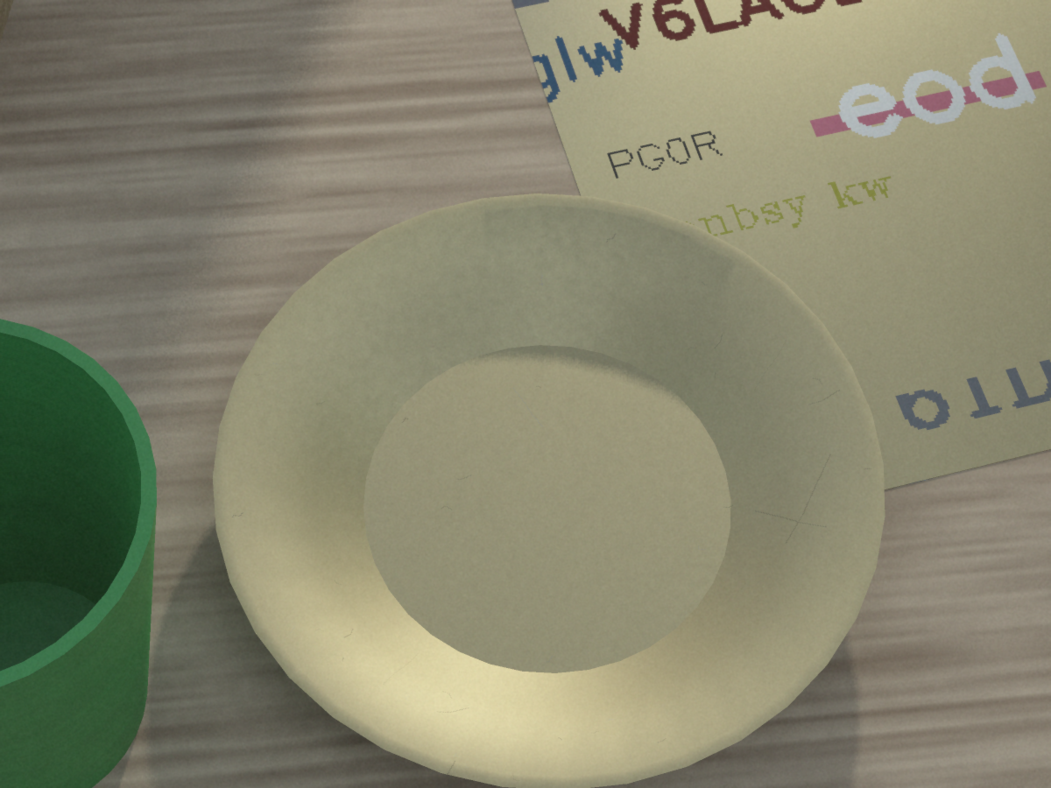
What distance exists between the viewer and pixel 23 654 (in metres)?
0.543

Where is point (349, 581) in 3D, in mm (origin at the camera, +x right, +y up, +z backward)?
(-41, -43, -549)

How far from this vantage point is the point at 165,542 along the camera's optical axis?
0.562 m

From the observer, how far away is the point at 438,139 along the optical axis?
0.622m

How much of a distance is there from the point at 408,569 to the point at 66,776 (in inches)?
3.68

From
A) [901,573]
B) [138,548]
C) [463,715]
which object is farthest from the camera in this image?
[901,573]

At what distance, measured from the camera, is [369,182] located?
615 mm

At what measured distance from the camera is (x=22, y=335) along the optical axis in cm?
47.7

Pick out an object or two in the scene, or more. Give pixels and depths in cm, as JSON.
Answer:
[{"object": "plate", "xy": [548, 491], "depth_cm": 56.7}]

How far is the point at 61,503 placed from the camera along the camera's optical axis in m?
0.522

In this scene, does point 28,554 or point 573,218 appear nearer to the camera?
point 28,554

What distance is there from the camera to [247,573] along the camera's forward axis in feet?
1.762

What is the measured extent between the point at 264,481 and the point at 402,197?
0.319 feet

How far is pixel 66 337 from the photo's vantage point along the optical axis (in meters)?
0.589

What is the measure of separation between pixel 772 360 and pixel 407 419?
3.51 inches

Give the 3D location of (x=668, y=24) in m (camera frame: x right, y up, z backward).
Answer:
(0.039, 0.100, -0.642)

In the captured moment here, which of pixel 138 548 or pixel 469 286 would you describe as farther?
pixel 469 286

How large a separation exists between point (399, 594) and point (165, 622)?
0.055 m
